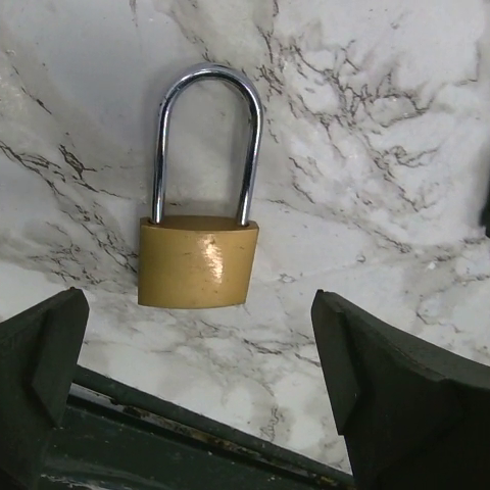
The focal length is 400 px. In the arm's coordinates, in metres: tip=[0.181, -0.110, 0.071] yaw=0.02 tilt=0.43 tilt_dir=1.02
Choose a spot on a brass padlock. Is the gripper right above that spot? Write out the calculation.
Brass padlock: pixel (196, 259)
Going straight down, the gripper lands at: (179, 246)
Offset right in the image ≈ 0.008 m
Offset up in the image ≈ -0.008 m
Image right, in the arm's axes = (cos(yaw), sin(yaw)) = (cos(0.02), sin(0.02)) = (1.000, 0.020)
Image up, in the arm's axes = (-sin(yaw), cos(yaw)) = (-0.020, 1.000)
Move = offset right × image right + offset up × image up = 0.008 × (1.000, 0.020) + (-0.008) × (-0.020, 1.000) = (0.008, -0.008) m
New position = tip + move = (0.181, -0.110) + (0.008, -0.008) = (0.189, -0.118) m
Distance to move = √(0.008² + (-0.008)²) = 0.011 m
Lined up (within 0.02 m)? 0.011 < 0.02, so yes
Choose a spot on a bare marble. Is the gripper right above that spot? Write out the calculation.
Bare marble: pixel (23, 101)
Going straight down, the gripper lands at: (179, 246)
Offset right in the image ≈ -0.057 m
Offset up in the image ≈ 0.063 m
Image right, in the arm's axes = (cos(yaw), sin(yaw)) = (cos(0.02), sin(0.02)) = (1.000, 0.020)
Image up, in the arm's axes = (-sin(yaw), cos(yaw)) = (-0.020, 1.000)
Move = offset right × image right + offset up × image up = -0.057 × (1.000, 0.020) + 0.063 × (-0.020, 1.000) = (-0.058, 0.062) m
New position = tip + move = (0.181, -0.110) + (-0.058, 0.062) = (0.123, -0.048) m
Distance to move = √((-0.058)² + 0.062²) = 0.085 m
Lined up (within 0.02 m)? 0.085 ≥ 0.02, so no
